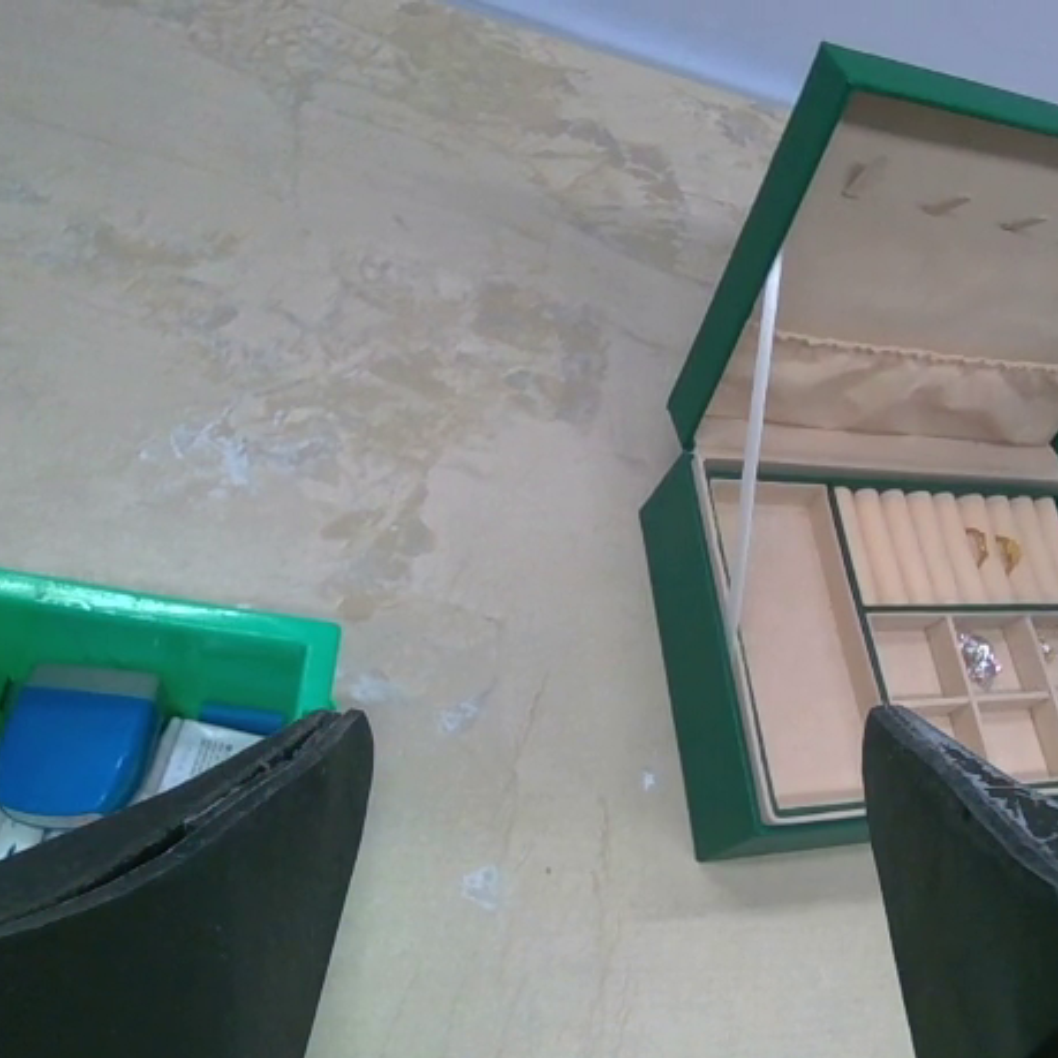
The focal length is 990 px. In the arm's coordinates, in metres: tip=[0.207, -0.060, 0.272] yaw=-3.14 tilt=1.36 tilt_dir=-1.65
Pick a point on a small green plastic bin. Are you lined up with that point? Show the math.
Small green plastic bin: at (1, 621)
Going straight down, the gripper lands at: (384, 958)
Error right in the picture ≈ -0.137 m
Error up in the picture ≈ 0.083 m
Picture right, in the arm's axes = (cos(yaw), sin(yaw)) = (cos(-3.14), sin(-3.14)) = (-1.000, -0.002)
Picture up, in the arm's axes = (-sin(yaw), cos(yaw)) = (0.002, -1.000)
Move = error right × picture right + error up × picture up = -0.137 × (-1.000, -0.002) + 0.083 × (0.002, -1.000) = (0.137, -0.083) m
Goal = tip + move = (0.207, -0.060) + (0.137, -0.083) = (0.344, -0.143) m
Length of the move = √(0.137² + (-0.083)²) = 0.160 m
Lined up (within 0.02 m)? 0.160 ≥ 0.02, so no
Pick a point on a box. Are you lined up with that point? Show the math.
Box: at (992, 240)
Going straight down, the gripper lands at: (384, 958)
Error right in the picture ≈ 0.192 m
Error up in the picture ≈ 0.272 m
Picture right, in the arm's axes = (cos(yaw), sin(yaw)) = (cos(-3.14), sin(-3.14)) = (-1.000, -0.002)
Picture up, in the arm's axes = (-sin(yaw), cos(yaw)) = (0.002, -1.000)
Move = error right × picture right + error up × picture up = 0.192 × (-1.000, -0.002) + 0.272 × (0.002, -1.000) = (-0.191, -0.272) m
Goal = tip + move = (0.207, -0.060) + (-0.191, -0.272) = (0.016, -0.332) m
Length of the move = √((-0.191)² + (-0.272)²) = 0.332 m
Lined up (within 0.02 m)? 0.332 ≥ 0.02, so no
